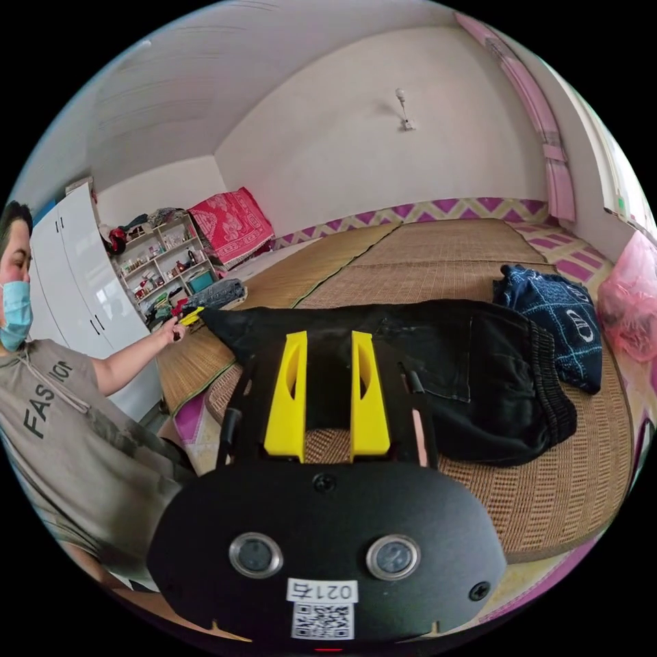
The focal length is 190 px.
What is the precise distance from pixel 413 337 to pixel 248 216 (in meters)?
3.410

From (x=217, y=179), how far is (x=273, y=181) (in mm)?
1518

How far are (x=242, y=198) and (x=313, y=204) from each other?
1.381 m

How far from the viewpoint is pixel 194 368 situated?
62.5 cm

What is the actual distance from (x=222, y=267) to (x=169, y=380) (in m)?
2.640

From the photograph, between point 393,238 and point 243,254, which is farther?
point 243,254

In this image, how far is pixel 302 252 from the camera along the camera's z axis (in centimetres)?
193.5

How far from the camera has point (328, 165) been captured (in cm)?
184.1

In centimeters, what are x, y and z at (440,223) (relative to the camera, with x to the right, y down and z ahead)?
(101.4, -104.2, 148.1)

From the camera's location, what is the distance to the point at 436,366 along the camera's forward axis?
1.087 feet

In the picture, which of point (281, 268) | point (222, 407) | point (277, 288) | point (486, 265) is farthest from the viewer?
point (281, 268)

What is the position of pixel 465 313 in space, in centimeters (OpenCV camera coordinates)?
(30.2, -4.9, 38.1)

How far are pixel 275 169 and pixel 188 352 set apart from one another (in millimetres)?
2909

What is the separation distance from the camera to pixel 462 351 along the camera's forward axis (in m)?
0.327

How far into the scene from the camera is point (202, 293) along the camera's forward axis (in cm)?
111.5

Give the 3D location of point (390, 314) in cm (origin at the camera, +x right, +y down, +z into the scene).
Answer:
(15.8, -5.6, 50.9)

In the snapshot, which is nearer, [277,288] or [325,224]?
[277,288]

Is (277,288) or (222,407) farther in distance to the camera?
(277,288)

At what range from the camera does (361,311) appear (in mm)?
577

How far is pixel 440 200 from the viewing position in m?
1.498

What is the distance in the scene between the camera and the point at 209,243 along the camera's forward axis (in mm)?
2487

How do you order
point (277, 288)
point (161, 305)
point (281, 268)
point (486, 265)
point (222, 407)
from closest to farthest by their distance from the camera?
1. point (222, 407)
2. point (486, 265)
3. point (277, 288)
4. point (281, 268)
5. point (161, 305)

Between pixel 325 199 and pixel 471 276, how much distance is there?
230.8 centimetres
